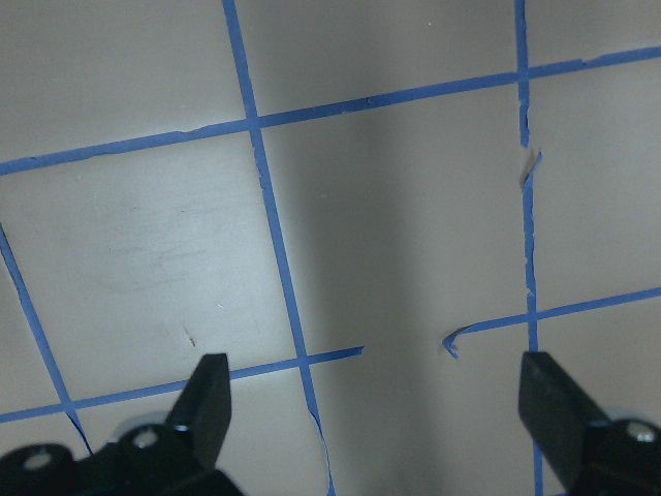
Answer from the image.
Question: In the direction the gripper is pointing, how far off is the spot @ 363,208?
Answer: 30.0 cm

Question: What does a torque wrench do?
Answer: It tightens a bolt or nut to a set torque.

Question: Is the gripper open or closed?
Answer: It is open.

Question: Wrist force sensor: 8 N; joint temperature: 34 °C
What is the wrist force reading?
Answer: The wrist force sensor reads 8 N.

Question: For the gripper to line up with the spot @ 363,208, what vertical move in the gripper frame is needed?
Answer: up: 1.3 cm

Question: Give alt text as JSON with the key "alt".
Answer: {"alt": "Pale flat surface with a rough grid of blue tape, seen between two black gripper fingers"}

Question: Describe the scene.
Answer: A pale, flat surface is marked with strips of blue tape that form a rough grid. Some strips are broken, torn or curled at the ends. Two dark gripper fingers show at the bottom corners, and no objects lie between them.

